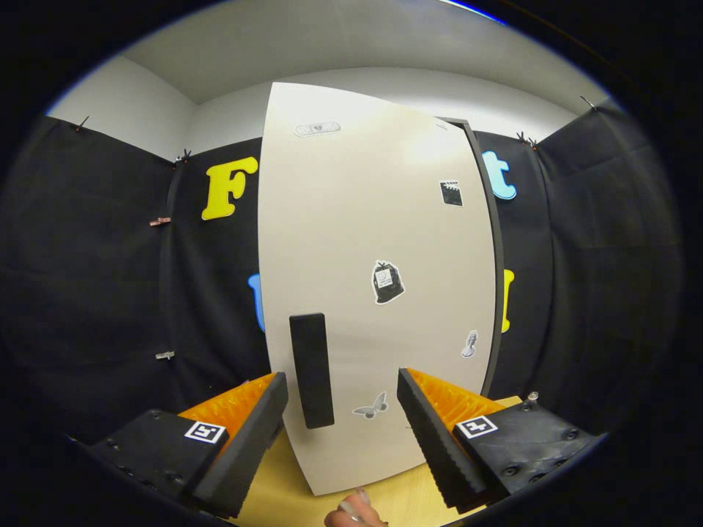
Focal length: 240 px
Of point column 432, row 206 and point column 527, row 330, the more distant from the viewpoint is point column 527, row 330.
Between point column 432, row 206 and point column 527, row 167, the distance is 1001 mm.
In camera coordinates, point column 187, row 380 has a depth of 729 mm.
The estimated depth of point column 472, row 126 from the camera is 883 mm.
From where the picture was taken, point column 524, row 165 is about 810 mm away.
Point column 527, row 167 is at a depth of 807 mm.
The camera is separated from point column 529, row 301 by 803 mm.
